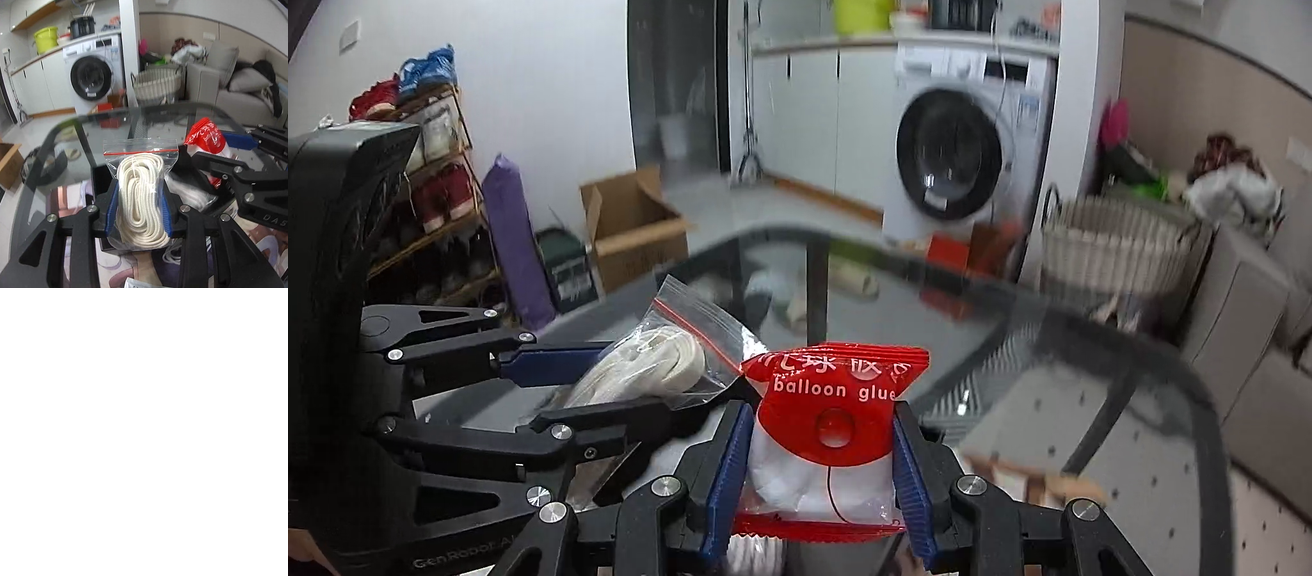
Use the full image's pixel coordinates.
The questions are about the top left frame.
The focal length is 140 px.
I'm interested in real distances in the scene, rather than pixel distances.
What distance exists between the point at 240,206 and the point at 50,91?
73.35 inches

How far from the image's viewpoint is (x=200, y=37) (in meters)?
1.200

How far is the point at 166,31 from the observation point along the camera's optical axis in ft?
3.964

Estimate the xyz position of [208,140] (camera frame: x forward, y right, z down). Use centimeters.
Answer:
(12.2, 6.3, -0.3)

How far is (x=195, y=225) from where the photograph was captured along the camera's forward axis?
0.199ft

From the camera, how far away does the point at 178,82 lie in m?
1.058

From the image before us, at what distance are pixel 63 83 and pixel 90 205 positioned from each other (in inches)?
63.87

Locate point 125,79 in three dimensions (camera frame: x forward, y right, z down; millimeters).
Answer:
(1184, -170, -611)

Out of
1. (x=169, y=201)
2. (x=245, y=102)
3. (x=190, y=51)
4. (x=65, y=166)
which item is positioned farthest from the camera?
(x=190, y=51)

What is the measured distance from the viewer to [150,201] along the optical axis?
0.097m

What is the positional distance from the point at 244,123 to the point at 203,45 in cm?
106.9

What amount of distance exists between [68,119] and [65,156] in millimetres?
181

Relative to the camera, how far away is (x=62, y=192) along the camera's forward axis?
0.722 feet

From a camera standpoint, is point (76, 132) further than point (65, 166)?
Yes

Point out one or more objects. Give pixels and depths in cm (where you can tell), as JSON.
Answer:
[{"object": "washing machine", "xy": [93, 75], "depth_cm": 116.7}, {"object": "packet", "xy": [205, 137], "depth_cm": 12.3}, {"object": "woven laundry basket", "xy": [156, 83], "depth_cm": 94.2}, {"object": "cardboard box", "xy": [1, 159]}, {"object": "glass table", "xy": [72, 141]}]

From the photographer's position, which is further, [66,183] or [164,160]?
[66,183]

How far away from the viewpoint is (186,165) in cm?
17.6

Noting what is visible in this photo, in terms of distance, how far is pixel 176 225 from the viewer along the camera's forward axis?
2.62 inches
